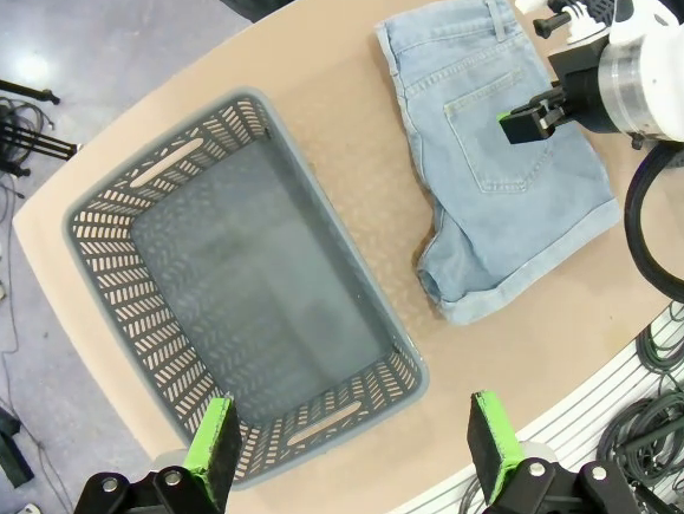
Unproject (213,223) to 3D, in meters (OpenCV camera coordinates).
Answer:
(-0.142, -0.037, 0.456)

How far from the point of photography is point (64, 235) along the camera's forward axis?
0.332m

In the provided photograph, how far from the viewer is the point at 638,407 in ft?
2.017

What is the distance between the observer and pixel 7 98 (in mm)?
1284

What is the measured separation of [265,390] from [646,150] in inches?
23.07

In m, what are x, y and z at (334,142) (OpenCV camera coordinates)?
(-0.008, -0.126, 0.460)

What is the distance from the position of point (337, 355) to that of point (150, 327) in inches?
8.00

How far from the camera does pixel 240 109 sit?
0.357m

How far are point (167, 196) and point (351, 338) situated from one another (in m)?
0.262

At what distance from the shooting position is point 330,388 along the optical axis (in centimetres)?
46.7

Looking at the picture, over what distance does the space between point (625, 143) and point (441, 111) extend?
0.278 metres

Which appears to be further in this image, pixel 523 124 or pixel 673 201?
pixel 673 201

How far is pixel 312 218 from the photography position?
18.01 inches

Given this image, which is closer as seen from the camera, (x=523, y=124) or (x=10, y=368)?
(x=523, y=124)

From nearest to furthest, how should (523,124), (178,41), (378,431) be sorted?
1. (523,124)
2. (378,431)
3. (178,41)

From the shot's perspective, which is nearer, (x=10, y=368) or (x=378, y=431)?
(x=378, y=431)

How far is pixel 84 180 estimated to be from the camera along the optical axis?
457 mm

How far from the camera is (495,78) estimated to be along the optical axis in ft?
1.416

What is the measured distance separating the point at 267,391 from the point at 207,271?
0.153m

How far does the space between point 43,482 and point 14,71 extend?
5.861 ft

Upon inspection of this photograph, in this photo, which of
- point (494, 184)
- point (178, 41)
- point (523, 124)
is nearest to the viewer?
point (523, 124)

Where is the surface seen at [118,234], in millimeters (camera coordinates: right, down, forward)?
(-246, -26, 426)

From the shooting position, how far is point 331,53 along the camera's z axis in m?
0.454
